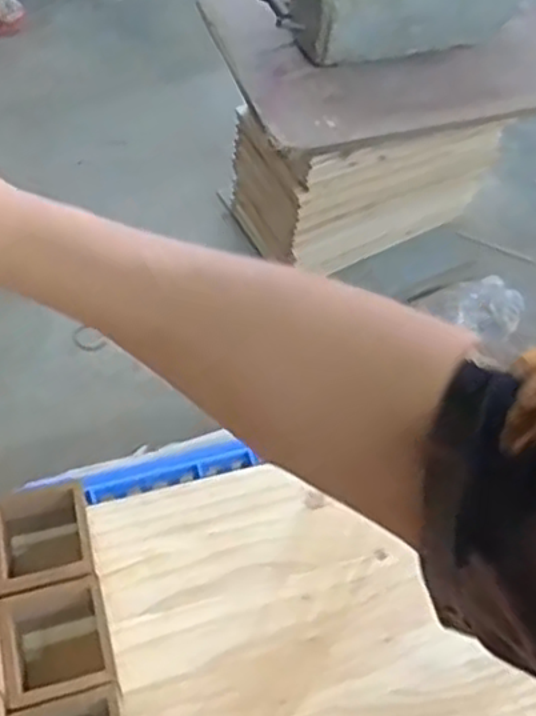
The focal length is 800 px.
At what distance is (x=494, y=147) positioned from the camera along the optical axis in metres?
1.691

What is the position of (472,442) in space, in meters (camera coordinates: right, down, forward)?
(0.067, 0.027, 0.270)

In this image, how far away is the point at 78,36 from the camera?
184.9 cm

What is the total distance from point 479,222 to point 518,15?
1.760 feet

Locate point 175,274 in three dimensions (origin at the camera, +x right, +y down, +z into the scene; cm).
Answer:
(-3.6, -3.2, 30.2)

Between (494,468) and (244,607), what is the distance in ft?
2.017

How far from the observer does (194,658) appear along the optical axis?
0.808 m

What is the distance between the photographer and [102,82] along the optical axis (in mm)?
1881

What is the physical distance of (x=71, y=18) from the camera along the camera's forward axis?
1.875 m

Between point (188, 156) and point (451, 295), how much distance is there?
2.639 ft

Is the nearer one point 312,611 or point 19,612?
point 19,612

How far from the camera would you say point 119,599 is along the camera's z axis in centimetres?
82.5

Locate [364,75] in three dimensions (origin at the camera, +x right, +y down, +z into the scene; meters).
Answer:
(0.151, -0.441, 1.216)

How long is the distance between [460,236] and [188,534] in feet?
3.537

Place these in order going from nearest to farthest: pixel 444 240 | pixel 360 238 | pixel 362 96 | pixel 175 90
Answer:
pixel 362 96 < pixel 360 238 < pixel 444 240 < pixel 175 90

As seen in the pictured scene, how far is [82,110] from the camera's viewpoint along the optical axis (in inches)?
75.23

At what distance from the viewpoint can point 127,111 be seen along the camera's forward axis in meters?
1.916

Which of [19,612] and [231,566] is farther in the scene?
[231,566]

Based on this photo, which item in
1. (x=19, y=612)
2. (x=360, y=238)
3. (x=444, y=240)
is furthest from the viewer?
(x=444, y=240)

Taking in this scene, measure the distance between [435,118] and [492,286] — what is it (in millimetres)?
374

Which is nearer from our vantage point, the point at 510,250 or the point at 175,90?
the point at 510,250

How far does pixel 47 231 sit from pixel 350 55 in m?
1.010

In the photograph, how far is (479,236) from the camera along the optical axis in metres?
1.707
